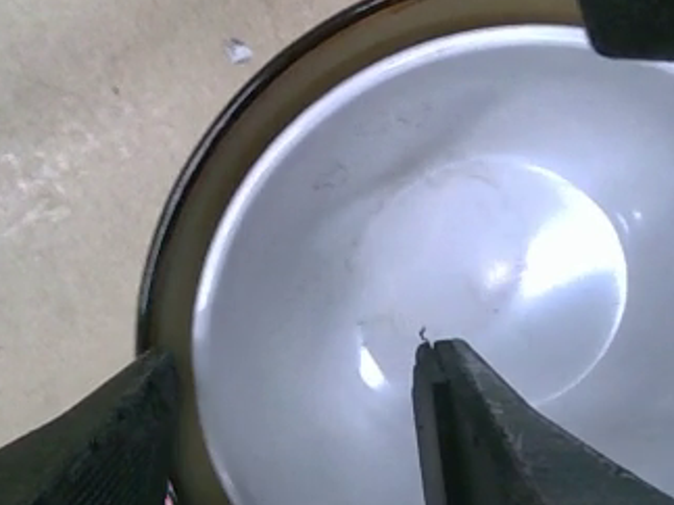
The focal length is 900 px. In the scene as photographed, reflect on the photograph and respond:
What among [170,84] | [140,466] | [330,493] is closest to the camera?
[140,466]

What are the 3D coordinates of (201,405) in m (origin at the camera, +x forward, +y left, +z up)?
(0.151, 0.022, -0.025)

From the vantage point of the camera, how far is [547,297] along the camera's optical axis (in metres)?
0.174

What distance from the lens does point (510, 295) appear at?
0.174m

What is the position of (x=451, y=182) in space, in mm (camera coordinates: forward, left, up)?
(168, -22, 13)

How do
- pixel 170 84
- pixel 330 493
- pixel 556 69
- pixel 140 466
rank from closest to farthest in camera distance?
pixel 140 466 < pixel 556 69 < pixel 330 493 < pixel 170 84

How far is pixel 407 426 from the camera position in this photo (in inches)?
6.80

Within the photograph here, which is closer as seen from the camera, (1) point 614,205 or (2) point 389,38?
(2) point 389,38

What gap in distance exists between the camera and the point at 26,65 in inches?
8.04

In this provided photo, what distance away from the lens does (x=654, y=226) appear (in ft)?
0.532

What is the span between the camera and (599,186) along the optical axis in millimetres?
164

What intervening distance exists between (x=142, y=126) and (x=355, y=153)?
0.241ft

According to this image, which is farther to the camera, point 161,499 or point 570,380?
point 570,380

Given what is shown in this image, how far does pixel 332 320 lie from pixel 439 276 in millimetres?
22

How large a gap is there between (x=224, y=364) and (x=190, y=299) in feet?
0.044

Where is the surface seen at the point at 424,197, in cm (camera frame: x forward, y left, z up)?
(16.9, -1.7, 1.1)

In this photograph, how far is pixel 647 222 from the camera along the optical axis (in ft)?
0.534

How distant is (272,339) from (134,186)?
69 millimetres

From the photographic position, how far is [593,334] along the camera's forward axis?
17.4 cm

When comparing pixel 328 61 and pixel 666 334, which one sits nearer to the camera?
pixel 328 61

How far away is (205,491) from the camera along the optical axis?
15.4 centimetres

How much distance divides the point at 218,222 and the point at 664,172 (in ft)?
0.253

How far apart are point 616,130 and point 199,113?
9.6 centimetres
